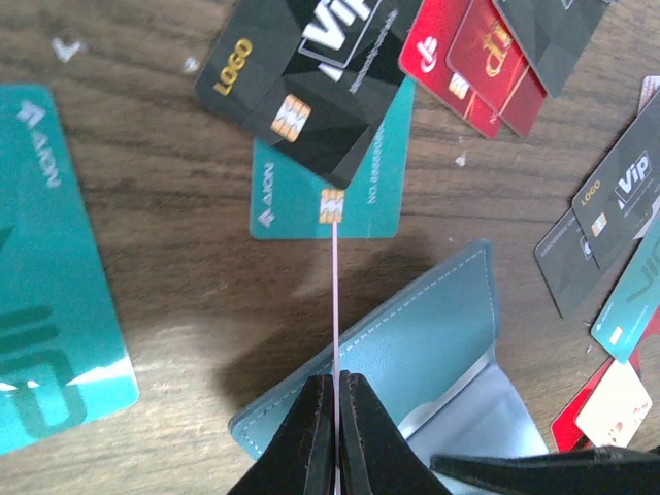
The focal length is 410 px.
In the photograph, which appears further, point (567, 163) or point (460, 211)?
point (567, 163)

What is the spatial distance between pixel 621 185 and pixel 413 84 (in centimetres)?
14.3

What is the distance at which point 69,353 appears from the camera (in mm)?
104

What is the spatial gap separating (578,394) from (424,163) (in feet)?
0.611

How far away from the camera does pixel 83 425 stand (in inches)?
4.35

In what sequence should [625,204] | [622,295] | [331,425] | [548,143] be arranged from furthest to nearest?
1. [622,295]
2. [625,204]
3. [548,143]
4. [331,425]

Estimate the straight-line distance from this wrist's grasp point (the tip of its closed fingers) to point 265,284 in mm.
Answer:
46

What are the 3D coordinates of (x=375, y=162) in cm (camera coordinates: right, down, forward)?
(1.4, -3.0, 13.5)

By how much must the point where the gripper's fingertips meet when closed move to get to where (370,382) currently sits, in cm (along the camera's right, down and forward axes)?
(1.1, 0.9, 3.8)

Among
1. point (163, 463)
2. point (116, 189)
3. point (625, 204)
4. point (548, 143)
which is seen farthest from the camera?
point (625, 204)

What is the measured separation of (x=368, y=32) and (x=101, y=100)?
0.254 ft

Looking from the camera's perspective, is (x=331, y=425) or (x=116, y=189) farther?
(x=116, y=189)

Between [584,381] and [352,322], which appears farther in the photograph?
[584,381]

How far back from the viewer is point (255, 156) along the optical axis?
0.379 feet

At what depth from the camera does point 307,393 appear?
8.0 centimetres

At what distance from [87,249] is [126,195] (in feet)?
0.054

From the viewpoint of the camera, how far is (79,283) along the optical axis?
10.1cm

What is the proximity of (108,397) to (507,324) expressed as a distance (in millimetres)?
165

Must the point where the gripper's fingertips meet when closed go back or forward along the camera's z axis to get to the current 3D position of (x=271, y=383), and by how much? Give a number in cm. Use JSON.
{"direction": "forward", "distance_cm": 4.1}

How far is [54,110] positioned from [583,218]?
21.6cm

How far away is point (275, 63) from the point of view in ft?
0.367

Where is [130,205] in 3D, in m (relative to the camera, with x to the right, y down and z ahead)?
(-0.053, -0.012, 0.104)

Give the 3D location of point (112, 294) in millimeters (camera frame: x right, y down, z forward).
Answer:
(-59, 12, 107)

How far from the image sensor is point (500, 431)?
0.545 feet

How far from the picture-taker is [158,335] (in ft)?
0.376

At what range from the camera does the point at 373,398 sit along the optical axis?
0.077 m

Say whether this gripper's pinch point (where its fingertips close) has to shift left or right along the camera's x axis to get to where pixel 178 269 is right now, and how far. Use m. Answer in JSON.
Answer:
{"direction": "left", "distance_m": 0.044}
